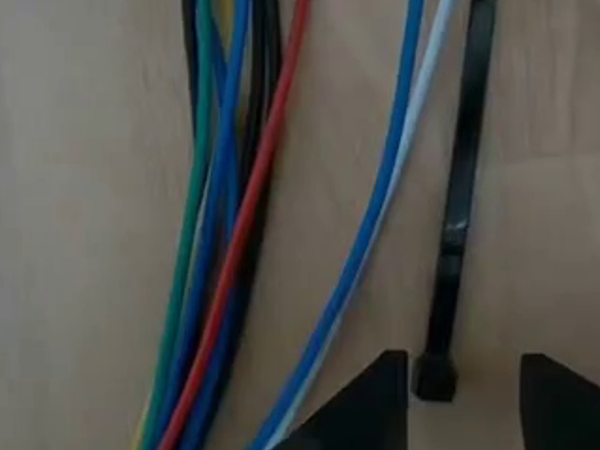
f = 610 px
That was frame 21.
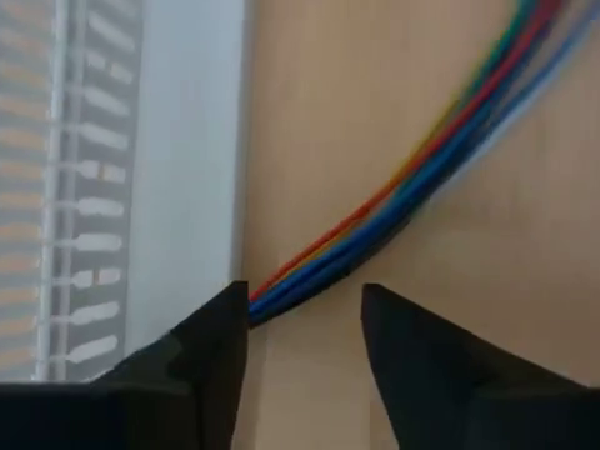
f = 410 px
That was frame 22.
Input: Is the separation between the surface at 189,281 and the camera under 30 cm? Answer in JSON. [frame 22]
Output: {"answer": true}
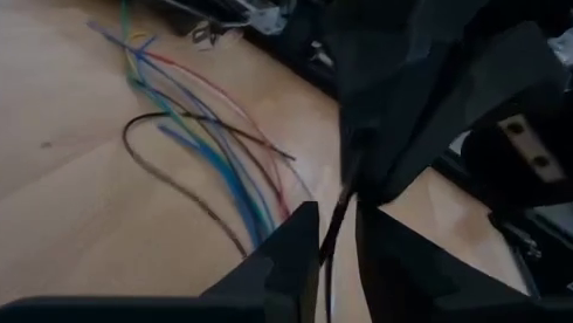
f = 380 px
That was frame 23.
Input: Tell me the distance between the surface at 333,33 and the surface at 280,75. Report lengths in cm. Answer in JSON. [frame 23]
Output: {"answer_cm": 33.1}
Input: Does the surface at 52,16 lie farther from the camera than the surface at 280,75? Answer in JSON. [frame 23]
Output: {"answer": false}
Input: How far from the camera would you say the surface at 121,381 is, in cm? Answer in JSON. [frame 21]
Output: {"answer_cm": 12.5}
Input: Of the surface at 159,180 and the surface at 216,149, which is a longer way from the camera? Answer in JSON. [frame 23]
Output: {"answer": "surface at 216,149"}
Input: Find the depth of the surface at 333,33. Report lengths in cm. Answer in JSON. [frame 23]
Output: {"answer_cm": 14.5}
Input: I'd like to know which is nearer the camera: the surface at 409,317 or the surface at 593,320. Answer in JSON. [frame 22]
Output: {"answer": "surface at 409,317"}
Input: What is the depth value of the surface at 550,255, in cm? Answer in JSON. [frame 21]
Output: {"answer_cm": 10.4}
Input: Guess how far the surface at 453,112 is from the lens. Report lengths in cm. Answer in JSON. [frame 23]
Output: {"answer_cm": 11.1}
